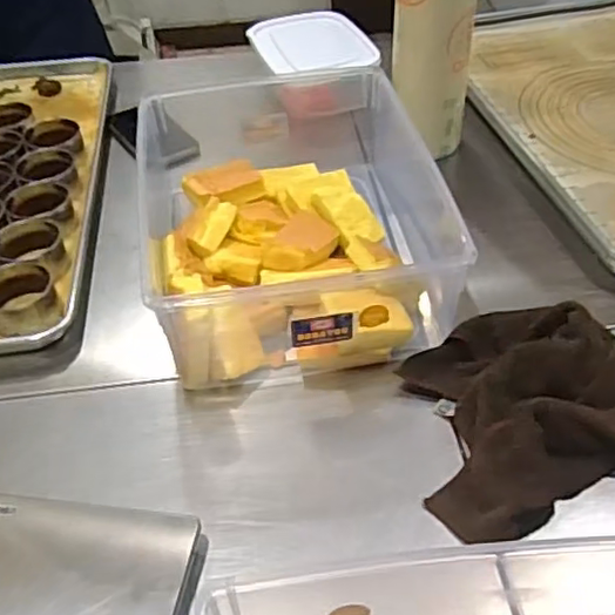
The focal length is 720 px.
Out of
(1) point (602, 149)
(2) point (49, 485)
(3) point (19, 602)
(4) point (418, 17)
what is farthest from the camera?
(1) point (602, 149)

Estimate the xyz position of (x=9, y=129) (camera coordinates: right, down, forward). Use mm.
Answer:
(-379, -226, 943)

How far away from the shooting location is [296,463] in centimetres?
60.9

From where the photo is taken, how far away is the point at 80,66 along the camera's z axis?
1.126m

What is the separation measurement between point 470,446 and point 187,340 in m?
0.261

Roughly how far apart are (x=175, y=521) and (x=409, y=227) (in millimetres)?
431

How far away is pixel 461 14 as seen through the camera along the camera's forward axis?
2.634 ft

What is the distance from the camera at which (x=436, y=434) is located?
62.1 cm

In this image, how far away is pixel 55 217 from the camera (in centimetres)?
83.2

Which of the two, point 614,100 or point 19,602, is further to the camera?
point 614,100

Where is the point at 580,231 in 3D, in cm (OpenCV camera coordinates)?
(29.7, -8.2, 77.4)

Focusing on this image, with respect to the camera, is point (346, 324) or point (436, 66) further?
point (436, 66)

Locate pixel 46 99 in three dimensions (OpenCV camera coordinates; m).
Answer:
(-0.375, -0.299, 1.065)

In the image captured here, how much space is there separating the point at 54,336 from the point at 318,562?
355mm

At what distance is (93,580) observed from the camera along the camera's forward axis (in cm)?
52.1

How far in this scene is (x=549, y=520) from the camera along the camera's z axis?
563 mm

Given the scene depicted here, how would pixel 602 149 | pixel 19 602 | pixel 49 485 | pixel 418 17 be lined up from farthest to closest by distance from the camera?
pixel 602 149 > pixel 418 17 > pixel 49 485 > pixel 19 602

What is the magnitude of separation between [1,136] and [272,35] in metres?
0.399

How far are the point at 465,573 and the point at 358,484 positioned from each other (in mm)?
111

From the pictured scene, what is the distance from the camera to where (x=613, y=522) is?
55.2 centimetres

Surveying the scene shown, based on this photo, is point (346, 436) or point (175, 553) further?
point (346, 436)

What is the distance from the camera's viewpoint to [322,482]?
1.948 ft

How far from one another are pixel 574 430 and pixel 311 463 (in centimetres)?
21.8
